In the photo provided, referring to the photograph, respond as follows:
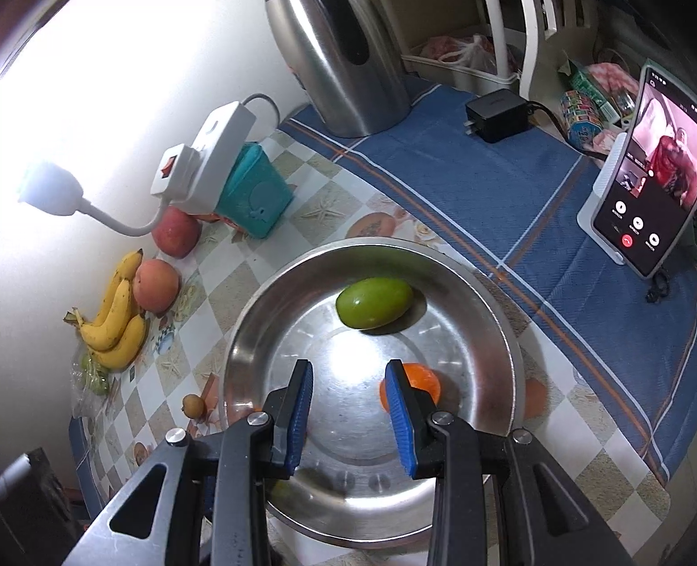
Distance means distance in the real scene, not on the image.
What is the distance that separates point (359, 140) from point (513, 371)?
304mm

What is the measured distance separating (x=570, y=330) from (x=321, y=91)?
350 millimetres

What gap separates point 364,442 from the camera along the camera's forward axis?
0.18m

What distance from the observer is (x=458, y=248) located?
8.46 inches

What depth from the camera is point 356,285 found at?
0.20 m

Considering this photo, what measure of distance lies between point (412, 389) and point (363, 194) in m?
0.22

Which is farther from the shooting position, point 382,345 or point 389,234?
point 389,234

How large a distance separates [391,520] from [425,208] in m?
0.26

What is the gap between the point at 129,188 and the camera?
1.025ft

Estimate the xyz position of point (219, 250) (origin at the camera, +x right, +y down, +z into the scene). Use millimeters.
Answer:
(-168, -44, 327)

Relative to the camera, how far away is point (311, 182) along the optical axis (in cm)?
30.9

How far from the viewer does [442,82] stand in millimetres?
320

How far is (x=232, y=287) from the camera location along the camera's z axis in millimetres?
290

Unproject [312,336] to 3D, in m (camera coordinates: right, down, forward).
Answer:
(-0.031, 0.046, 0.232)

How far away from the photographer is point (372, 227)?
25.2 cm

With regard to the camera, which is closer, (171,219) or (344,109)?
(344,109)

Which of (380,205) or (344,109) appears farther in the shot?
(344,109)
